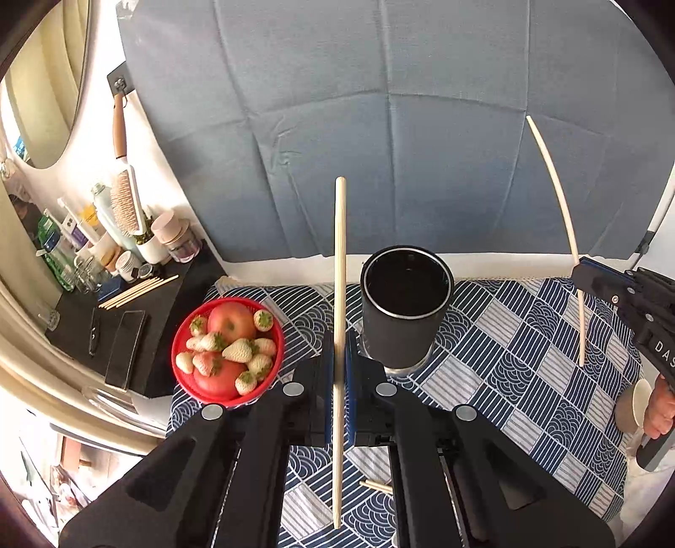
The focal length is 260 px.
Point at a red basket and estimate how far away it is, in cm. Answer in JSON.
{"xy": [186, 381], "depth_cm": 30.1}
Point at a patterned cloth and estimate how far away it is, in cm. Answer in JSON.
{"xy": [505, 354], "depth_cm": 34.8}
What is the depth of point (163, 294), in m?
0.43
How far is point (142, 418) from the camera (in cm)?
41.2
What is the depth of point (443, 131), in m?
0.30
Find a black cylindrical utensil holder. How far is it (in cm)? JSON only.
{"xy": [406, 284], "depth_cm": 33.9}
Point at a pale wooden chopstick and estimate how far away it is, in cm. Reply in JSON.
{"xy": [130, 291], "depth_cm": 43.8}
